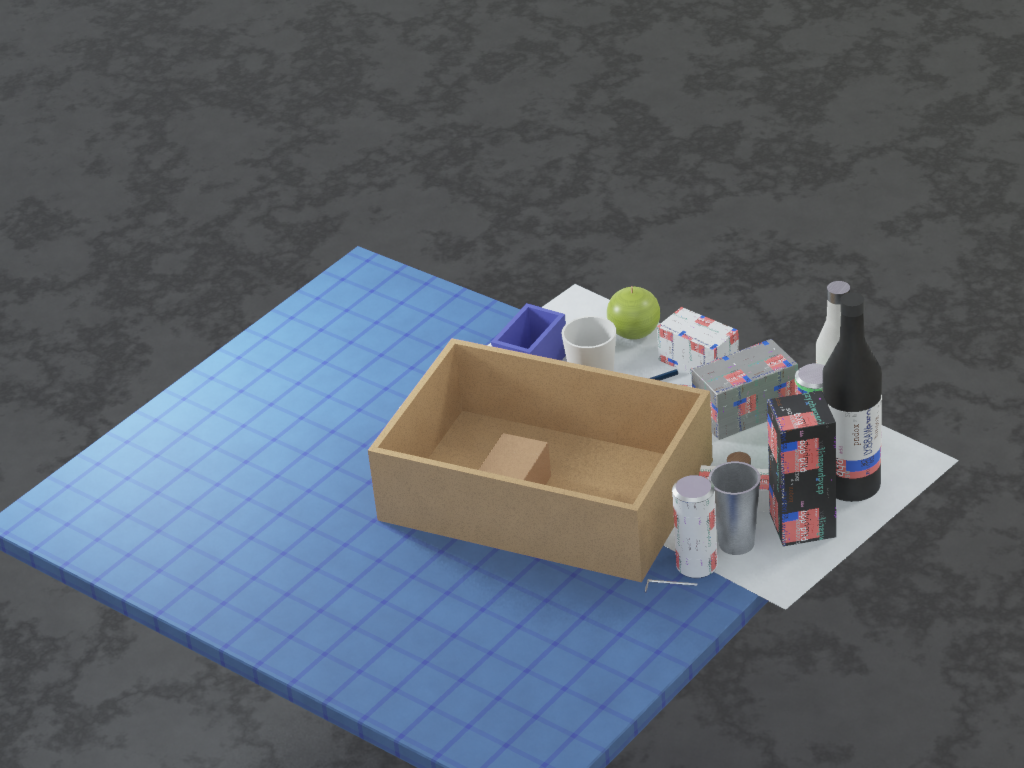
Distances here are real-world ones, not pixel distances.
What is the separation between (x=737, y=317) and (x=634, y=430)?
1.372 meters

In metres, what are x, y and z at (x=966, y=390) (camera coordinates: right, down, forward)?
(0.810, 0.012, 4.656)

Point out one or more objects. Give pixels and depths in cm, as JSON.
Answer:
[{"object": "box", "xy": [802, 467], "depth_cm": 331.2}]

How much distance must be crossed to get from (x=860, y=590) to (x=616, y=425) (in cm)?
86.6

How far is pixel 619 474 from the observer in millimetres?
3525

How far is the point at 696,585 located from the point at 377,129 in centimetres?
237.9

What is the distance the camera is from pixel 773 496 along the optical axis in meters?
3.392

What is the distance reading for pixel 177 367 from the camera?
4895 millimetres

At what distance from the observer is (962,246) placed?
5012 millimetres

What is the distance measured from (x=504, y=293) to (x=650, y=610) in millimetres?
1767

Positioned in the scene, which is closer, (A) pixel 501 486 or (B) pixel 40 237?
(A) pixel 501 486

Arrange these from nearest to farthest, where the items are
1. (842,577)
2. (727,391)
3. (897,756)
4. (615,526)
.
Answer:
(615,526) → (727,391) → (897,756) → (842,577)

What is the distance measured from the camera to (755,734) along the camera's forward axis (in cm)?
401.7

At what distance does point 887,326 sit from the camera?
4.826 metres

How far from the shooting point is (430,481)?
11.171 feet

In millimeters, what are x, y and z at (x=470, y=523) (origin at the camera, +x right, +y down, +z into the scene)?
(-54, 183, 3420)

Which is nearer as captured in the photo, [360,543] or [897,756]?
[360,543]

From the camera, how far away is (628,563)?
334.2 cm
